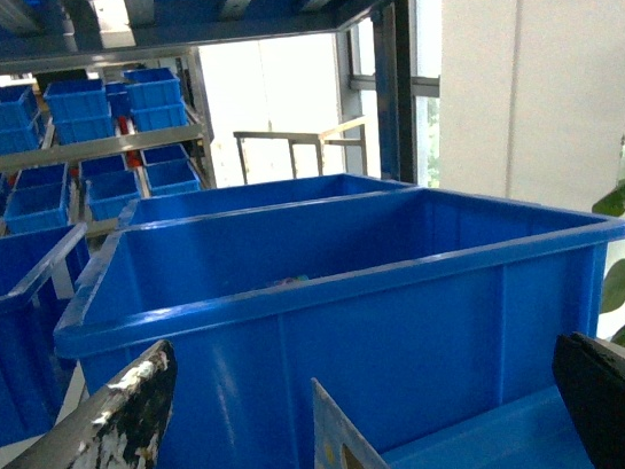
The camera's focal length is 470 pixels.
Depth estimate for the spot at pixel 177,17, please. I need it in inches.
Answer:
31.6
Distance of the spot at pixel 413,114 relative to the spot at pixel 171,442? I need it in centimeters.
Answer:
71.8
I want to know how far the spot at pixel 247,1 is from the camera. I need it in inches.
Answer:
29.6
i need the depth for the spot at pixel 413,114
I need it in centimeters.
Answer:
86.3
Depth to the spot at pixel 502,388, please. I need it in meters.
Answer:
0.413
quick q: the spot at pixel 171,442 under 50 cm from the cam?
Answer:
Yes.
